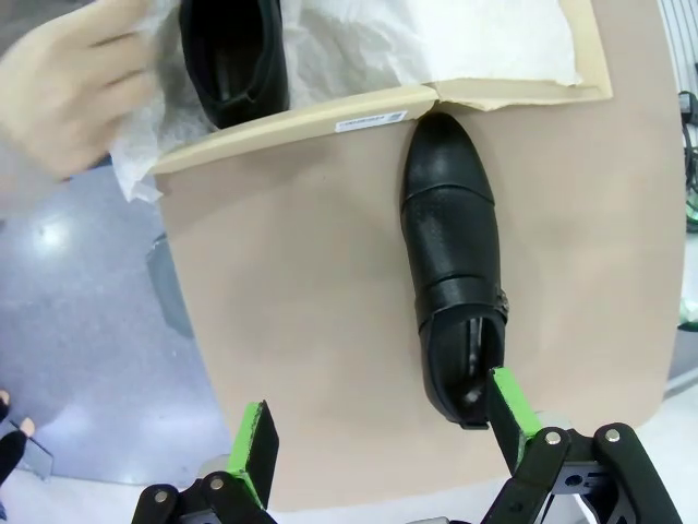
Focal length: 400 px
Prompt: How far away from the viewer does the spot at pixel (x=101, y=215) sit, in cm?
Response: About 122.3 centimeters from the camera.

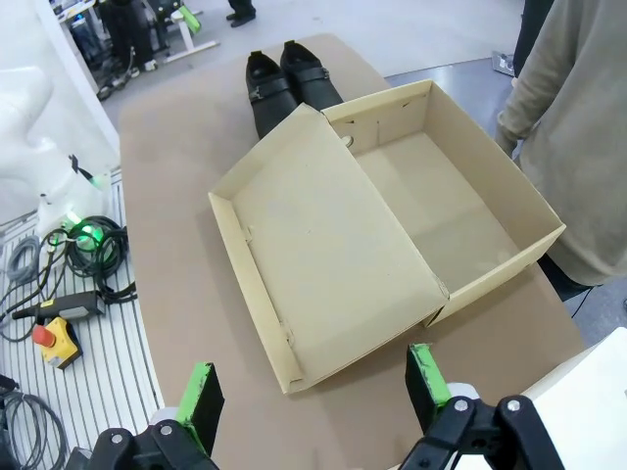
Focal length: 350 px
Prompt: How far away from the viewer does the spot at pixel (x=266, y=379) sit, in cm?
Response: About 43.9 centimeters from the camera.

